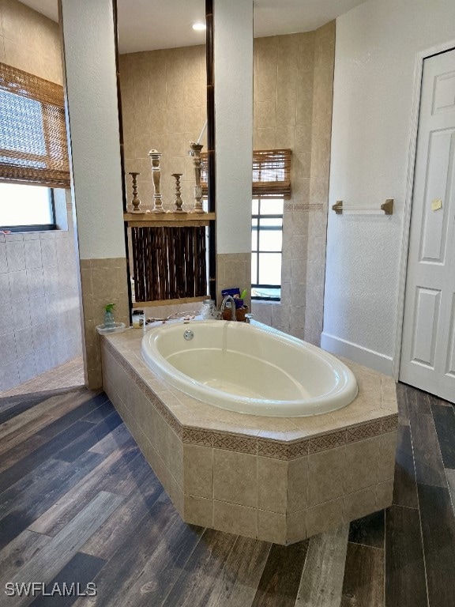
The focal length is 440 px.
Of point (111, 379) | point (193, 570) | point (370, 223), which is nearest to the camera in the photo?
point (193, 570)

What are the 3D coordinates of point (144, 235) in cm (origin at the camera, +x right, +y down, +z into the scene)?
(-60, -49, 319)

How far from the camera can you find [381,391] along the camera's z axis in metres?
2.04

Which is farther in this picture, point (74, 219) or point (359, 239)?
point (359, 239)

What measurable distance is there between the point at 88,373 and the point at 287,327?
1.94m

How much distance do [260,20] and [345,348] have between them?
2.74m

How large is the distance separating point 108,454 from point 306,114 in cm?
317

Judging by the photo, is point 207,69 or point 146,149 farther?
point 146,149

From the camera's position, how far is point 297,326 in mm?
4215

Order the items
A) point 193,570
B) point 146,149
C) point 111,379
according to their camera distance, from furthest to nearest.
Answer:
point 146,149 > point 111,379 > point 193,570

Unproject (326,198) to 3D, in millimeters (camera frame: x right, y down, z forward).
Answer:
(862, -910, 3836)

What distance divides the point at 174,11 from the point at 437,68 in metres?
1.90

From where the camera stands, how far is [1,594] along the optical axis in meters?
1.49

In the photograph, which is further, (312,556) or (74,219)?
(74,219)

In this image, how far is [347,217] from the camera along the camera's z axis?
3.62 metres

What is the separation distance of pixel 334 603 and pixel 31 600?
1007 mm

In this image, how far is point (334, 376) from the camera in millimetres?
2174

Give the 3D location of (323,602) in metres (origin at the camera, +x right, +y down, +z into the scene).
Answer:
(0.32, 0.99, 1.46)

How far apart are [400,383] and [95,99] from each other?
292cm

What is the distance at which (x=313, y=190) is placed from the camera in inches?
155

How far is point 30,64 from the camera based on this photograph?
11.5ft

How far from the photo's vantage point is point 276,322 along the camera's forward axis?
4.27 meters

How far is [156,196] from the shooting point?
317 centimetres
